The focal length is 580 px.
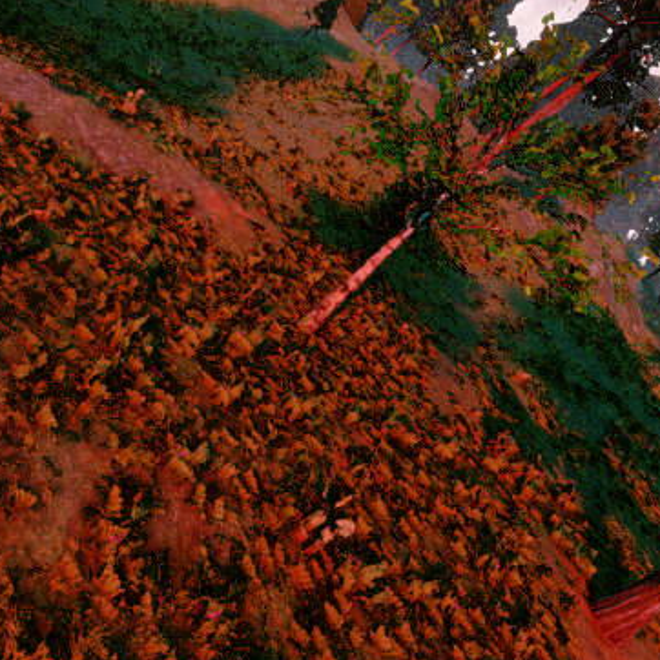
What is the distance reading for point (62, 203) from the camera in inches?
372

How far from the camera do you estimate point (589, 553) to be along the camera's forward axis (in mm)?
12178

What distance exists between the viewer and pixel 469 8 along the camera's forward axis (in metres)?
47.6

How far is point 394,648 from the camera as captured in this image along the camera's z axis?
7232 millimetres

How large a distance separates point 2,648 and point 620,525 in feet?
44.4

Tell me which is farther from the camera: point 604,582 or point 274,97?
point 274,97

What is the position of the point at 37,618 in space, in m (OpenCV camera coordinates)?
(-2.45, 2.34, 5.04)

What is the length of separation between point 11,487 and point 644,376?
82.2 feet

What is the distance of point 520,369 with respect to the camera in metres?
18.3

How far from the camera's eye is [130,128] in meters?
13.6

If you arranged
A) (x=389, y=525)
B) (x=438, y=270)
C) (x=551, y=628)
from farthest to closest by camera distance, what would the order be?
(x=438, y=270) > (x=551, y=628) > (x=389, y=525)

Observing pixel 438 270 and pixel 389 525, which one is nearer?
pixel 389 525

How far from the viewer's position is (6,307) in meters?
6.85

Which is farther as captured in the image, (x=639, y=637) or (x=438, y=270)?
(x=438, y=270)

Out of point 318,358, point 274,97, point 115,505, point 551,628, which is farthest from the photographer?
point 274,97

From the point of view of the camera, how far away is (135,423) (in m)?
6.75

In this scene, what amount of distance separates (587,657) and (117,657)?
754 centimetres

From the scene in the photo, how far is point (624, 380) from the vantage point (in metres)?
21.5

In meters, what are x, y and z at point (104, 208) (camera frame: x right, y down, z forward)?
(-4.34, -2.37, 10.62)

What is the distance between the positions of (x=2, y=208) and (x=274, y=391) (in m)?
4.87

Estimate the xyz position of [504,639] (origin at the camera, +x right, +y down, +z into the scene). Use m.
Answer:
(2.21, 3.93, 8.60)

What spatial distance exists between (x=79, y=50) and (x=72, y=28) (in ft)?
6.67

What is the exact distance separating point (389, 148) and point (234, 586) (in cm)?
809
